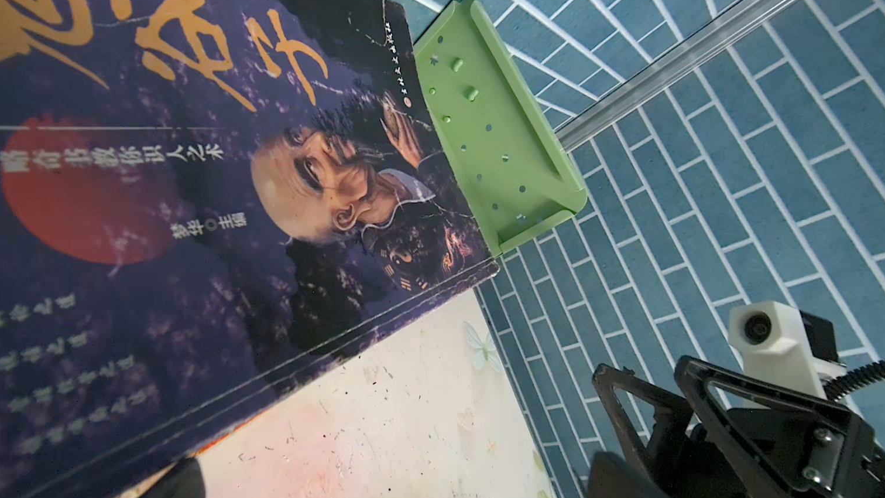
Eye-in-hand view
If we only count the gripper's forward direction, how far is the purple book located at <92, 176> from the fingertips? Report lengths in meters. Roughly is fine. about 0.03m
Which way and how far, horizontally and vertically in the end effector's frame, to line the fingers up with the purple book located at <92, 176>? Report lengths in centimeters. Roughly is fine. left by 8cm / up by 6cm
